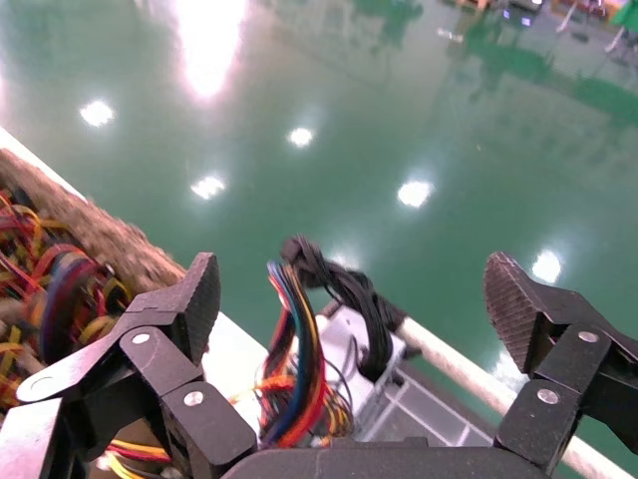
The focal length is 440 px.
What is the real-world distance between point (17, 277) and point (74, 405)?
0.960 ft

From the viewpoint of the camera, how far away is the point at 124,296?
35.6cm

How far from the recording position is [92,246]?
1.215 ft

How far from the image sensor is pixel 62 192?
1.252 ft

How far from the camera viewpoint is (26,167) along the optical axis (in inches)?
15.50

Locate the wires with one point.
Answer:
(307, 347)

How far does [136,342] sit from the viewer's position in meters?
0.099

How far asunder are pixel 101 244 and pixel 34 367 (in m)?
0.116

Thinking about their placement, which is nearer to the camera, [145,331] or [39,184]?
[145,331]

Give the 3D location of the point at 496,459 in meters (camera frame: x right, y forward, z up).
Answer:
(0.027, 0.066, -0.034)

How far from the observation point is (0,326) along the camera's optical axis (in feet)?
0.971

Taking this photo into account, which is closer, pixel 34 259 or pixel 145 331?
pixel 145 331

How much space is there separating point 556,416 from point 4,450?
95 mm

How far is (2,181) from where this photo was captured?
0.403 meters

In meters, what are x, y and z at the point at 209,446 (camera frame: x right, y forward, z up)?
(-0.018, 0.072, -0.034)

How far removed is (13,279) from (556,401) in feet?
1.190

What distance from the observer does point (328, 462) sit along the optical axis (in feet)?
0.215
